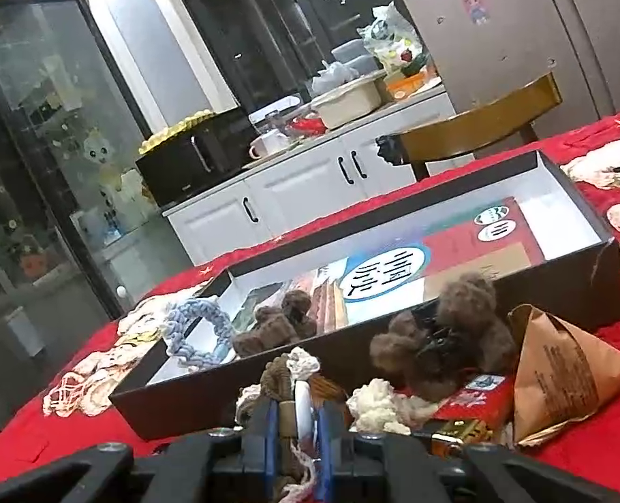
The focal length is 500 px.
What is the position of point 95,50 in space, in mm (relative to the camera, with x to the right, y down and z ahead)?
(-1103, -1068, 2333)

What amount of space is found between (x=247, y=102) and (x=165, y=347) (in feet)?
7.196

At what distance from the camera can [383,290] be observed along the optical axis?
0.363 m

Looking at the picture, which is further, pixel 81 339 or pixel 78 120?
pixel 78 120

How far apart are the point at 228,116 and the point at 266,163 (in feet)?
1.191

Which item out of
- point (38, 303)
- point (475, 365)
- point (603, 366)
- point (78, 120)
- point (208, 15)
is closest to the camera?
point (603, 366)

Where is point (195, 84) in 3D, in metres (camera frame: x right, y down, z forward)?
(-0.559, -0.835, 2.389)

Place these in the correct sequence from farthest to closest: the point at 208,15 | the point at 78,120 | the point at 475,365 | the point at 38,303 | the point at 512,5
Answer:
the point at 208,15
the point at 78,120
the point at 38,303
the point at 512,5
the point at 475,365

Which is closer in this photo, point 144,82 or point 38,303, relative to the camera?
point 38,303

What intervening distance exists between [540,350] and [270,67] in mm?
2347

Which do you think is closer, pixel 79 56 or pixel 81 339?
pixel 81 339

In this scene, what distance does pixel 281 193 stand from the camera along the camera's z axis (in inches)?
79.87

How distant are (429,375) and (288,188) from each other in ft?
6.023

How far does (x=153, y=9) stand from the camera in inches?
89.91

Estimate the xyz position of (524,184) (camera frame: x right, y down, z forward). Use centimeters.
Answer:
(17.7, -5.8, 39.4)

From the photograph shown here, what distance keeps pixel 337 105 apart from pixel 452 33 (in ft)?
2.269

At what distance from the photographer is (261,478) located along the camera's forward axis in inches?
3.41

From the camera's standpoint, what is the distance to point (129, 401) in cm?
31.0

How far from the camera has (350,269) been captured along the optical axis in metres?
0.430

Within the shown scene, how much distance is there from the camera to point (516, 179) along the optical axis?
1.303 feet

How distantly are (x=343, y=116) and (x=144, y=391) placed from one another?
1.740 m

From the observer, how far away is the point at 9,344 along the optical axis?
153.6 centimetres

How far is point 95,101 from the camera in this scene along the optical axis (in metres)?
2.258
